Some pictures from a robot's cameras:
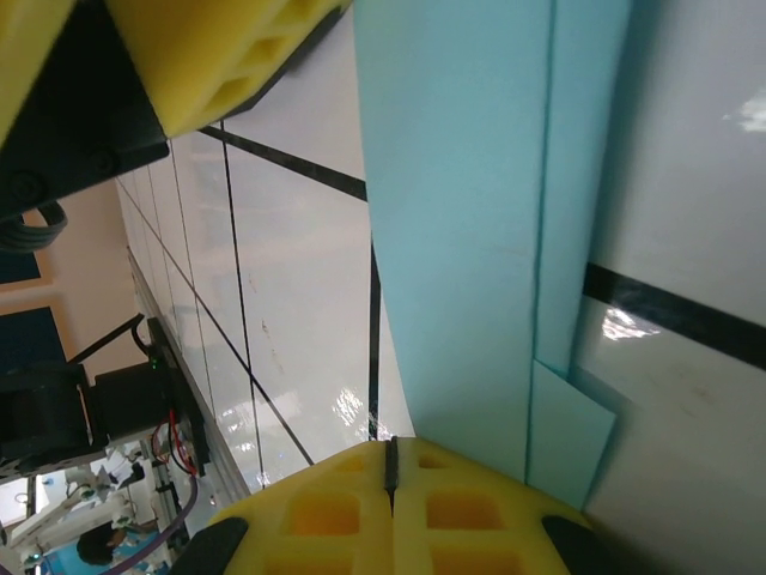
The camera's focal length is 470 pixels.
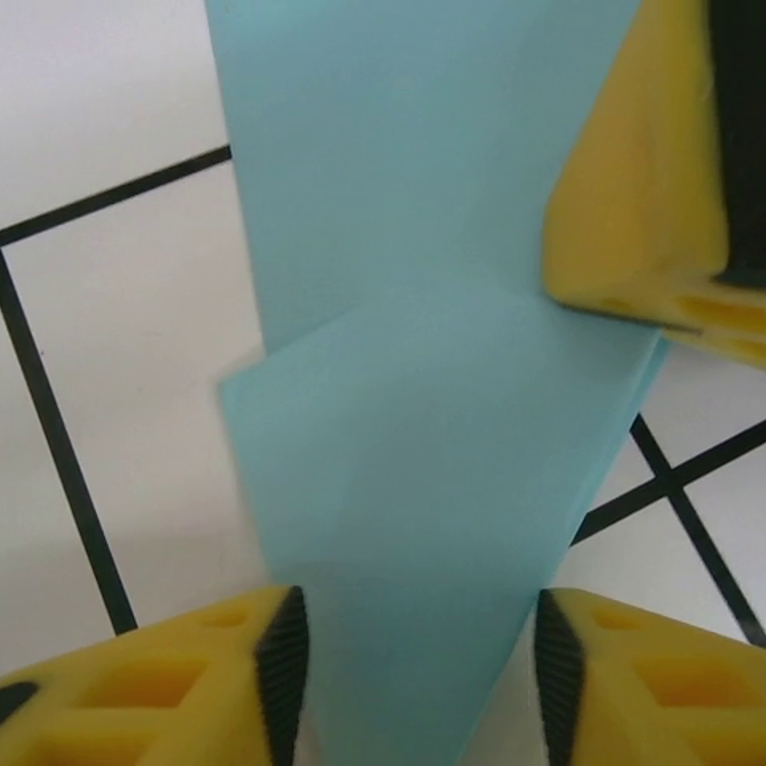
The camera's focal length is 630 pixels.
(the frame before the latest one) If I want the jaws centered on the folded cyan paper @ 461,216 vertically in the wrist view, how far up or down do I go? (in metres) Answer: Offset is 0.05 m up.
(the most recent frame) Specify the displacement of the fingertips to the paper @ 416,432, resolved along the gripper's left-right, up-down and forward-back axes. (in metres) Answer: Head 0.00 m left, 0.01 m up and 0.03 m forward.
